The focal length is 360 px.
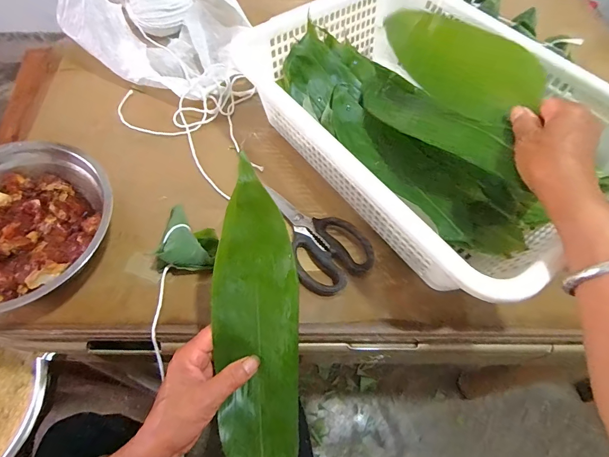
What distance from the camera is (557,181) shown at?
32.1cm

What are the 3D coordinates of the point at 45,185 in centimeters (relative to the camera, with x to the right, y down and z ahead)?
(-32.6, -5.4, 42.8)

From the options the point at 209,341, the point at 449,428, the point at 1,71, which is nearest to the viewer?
the point at 209,341

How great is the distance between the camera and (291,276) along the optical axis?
34.5 cm

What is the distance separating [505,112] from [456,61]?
0.10 meters

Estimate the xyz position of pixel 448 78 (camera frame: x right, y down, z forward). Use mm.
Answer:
(172, -181, 460)

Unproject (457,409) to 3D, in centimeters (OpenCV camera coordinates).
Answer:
(42.7, 51.2, 107.7)

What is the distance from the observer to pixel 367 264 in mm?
433

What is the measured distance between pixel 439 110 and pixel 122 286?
1.415 feet

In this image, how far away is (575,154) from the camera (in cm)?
32.5

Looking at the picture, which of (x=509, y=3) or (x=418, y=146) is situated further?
(x=509, y=3)

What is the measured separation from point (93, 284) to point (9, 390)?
0.38 meters

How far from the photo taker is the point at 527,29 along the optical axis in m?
0.60

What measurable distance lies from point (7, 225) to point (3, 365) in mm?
371

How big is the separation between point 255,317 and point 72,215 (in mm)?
270

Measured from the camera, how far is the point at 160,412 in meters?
0.30

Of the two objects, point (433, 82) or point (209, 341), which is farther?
point (433, 82)

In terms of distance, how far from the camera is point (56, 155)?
0.41m

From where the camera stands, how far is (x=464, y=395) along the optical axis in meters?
1.08

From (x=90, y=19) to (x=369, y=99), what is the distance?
429 millimetres

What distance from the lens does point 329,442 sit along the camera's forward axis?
3.360 ft

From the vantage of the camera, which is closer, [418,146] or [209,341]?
[209,341]

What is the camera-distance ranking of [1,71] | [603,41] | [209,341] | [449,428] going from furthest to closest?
[1,71]
[449,428]
[603,41]
[209,341]
